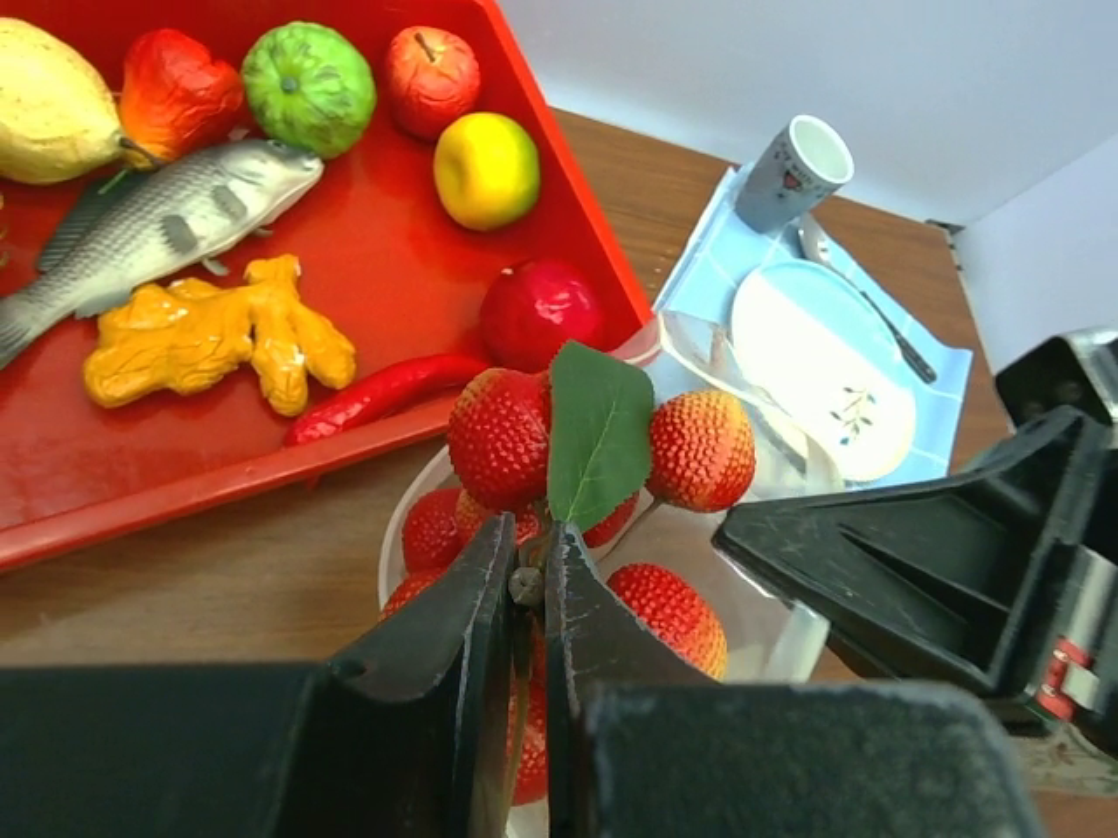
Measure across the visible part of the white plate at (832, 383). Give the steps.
True size ~ 21.1 cm
Opposite edges: (745, 277), (910, 446)
Size in pixels = sqrt((910 - 745)**2 + (446 - 277)**2) = 236 px
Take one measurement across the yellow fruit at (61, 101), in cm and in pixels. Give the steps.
True size ~ 6.5 cm
Opposite edges: (61, 41), (61, 180)
Size in pixels = 180 - 41 = 139 px
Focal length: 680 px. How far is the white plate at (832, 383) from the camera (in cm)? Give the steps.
Depth = focal length * true size / size in pixels = 680 * 21.1 / 236 = 60.8 cm
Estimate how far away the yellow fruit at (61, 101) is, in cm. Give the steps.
Depth = focal length * true size / size in pixels = 680 * 6.5 / 139 = 31.8 cm
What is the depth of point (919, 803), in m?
0.03
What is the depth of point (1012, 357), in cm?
78.0
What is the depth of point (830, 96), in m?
0.62
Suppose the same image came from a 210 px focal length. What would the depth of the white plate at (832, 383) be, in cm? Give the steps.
Depth = focal length * true size / size in pixels = 210 * 21.1 / 236 = 18.8 cm
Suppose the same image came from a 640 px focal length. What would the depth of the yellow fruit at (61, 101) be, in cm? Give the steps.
Depth = focal length * true size / size in pixels = 640 * 6.5 / 139 = 29.9 cm
